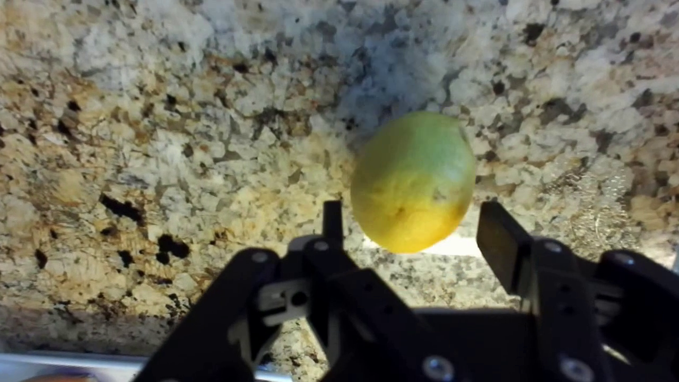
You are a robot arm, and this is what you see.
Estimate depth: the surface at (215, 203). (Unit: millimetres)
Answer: 249
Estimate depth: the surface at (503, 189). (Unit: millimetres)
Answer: 223
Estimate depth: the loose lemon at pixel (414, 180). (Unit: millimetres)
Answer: 158
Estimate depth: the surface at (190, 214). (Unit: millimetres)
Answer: 254
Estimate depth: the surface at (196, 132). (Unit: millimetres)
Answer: 227
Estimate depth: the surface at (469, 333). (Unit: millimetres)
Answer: 89
